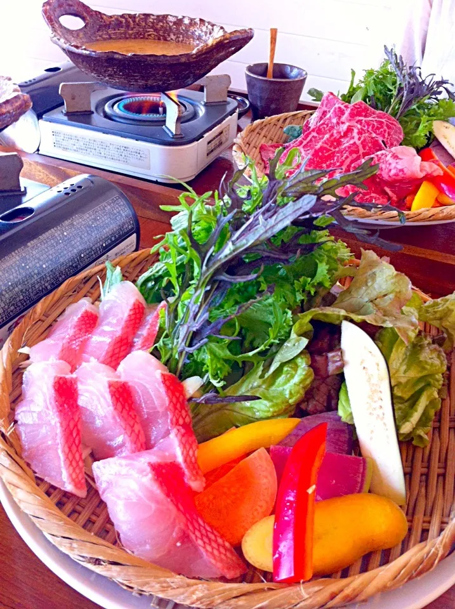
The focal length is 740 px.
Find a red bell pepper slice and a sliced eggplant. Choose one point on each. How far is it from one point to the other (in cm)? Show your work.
Red bell pepper slice: at (298, 509), depth ~ 39.9 cm
Sliced eggplant: at (373, 410), depth ~ 44.7 cm
Offset in the image plane ~ 6.8 cm
Depth offset = 44.7 - 39.9 = 4.8 cm
Distance = sqrt(offset in the image plane**2 + depth offset**2) = sqrt(6.8**2 + 4.8**2) = 8.3 cm
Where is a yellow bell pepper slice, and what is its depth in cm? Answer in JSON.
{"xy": [243, 441], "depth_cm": 44.7}
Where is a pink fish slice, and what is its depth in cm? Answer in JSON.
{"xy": [52, 426], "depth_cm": 42.9}
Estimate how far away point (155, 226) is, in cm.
68.7
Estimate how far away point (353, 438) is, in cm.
47.1
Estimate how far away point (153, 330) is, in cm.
50.0
